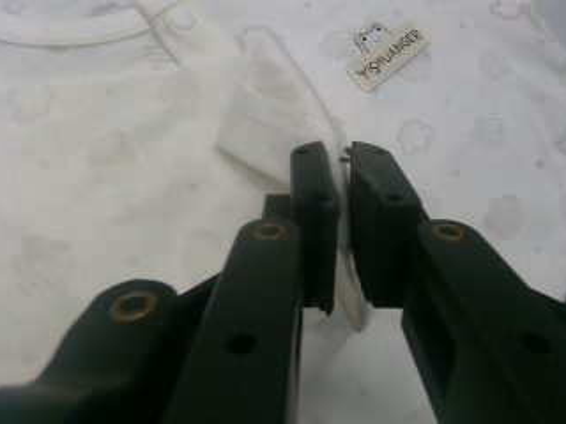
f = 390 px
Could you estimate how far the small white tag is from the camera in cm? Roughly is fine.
15 cm.
